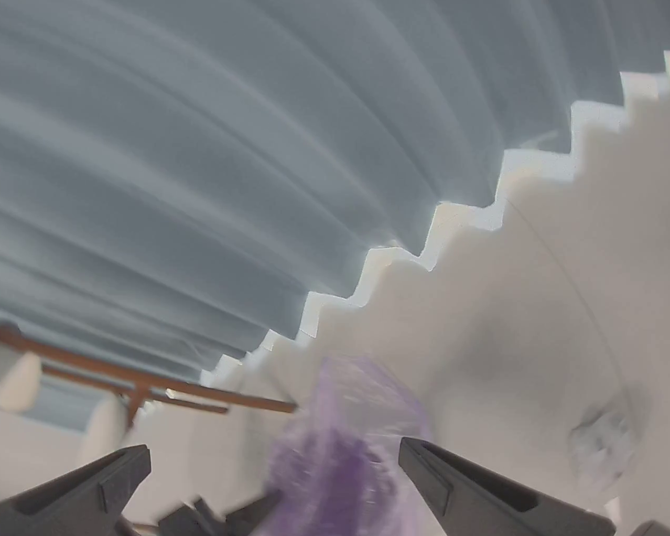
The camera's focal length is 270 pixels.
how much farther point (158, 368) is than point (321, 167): 31.1 cm
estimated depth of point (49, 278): 41.2 cm
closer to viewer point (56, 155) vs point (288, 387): point (56, 155)
